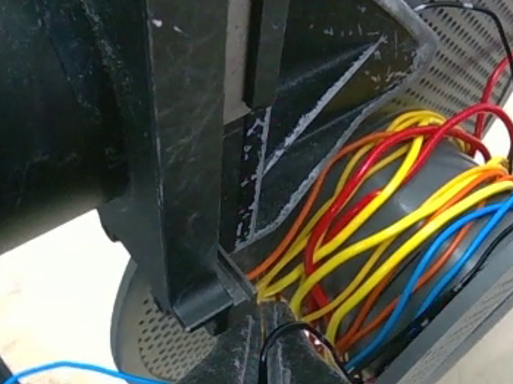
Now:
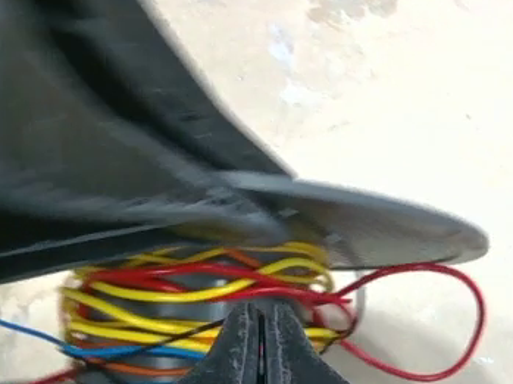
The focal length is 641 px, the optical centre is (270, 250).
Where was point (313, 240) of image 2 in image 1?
moved
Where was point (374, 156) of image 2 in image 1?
hidden
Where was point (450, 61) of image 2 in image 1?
hidden
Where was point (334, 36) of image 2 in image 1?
hidden
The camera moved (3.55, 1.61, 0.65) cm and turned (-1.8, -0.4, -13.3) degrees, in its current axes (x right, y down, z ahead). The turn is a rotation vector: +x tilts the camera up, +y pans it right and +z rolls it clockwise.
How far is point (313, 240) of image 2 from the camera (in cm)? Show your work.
Same point in image 1: it moved, so can't triangulate
Depth: about 17.7 cm
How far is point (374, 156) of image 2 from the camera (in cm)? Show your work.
Same point in image 1: hidden, so can't triangulate
Depth: about 37.4 cm
